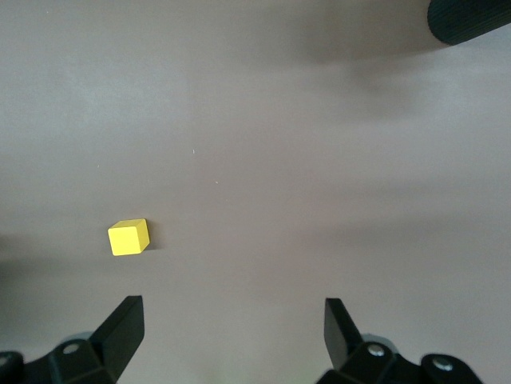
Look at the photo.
the yellow block left-right offset from the gripper axis = 20.2 cm to the left
the yellow block ahead of fingertips along the gripper's pointing direction = 35.2 cm
